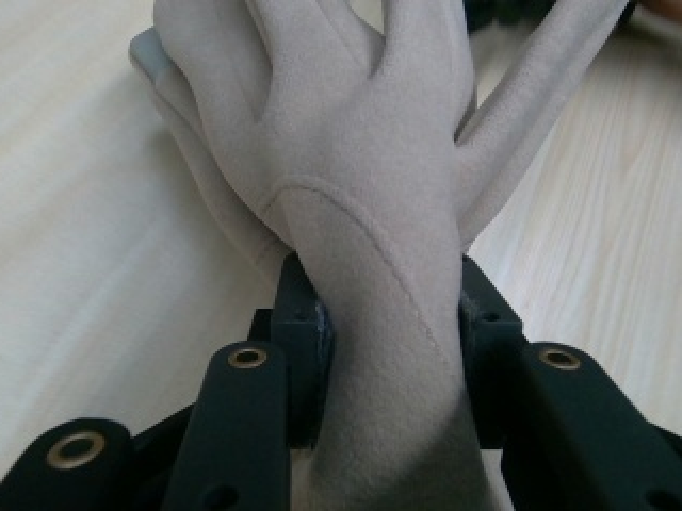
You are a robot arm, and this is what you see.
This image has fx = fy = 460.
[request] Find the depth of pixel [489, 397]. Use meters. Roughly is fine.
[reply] I'd say 0.08 m.
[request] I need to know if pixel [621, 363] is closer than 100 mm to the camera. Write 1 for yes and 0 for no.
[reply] 0
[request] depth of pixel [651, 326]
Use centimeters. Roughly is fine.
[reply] That's 20 cm.
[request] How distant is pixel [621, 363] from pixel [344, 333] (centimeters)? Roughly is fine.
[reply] They're about 15 cm apart.
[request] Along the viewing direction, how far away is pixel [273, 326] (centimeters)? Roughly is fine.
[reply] 8 cm.
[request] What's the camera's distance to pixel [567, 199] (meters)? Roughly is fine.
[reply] 0.21 m, roughly.
